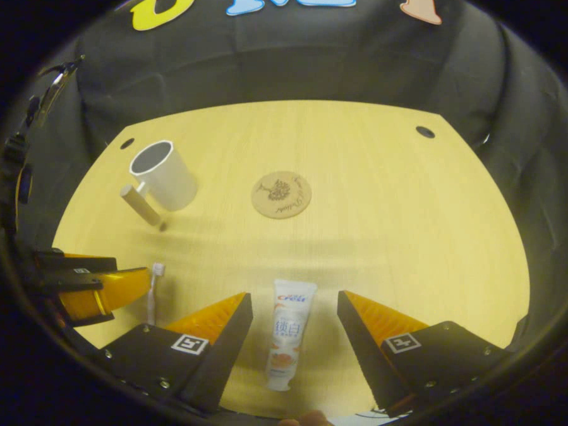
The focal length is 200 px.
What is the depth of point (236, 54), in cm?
42.8
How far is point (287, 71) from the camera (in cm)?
47.7
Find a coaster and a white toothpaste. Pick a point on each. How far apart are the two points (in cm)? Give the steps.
Coaster: pixel (282, 191), depth ≈ 32.4 cm
White toothpaste: pixel (293, 292), depth ≈ 21.0 cm
Gap in the image plane ≈ 13.8 cm
Depth gap = 32.4 − 21.0 = 11.4 cm
Straight-line distance = √(gap in the image plane² + depth gap²) = √(13.8² + 11.4²) = 17.9 cm
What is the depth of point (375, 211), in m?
0.300
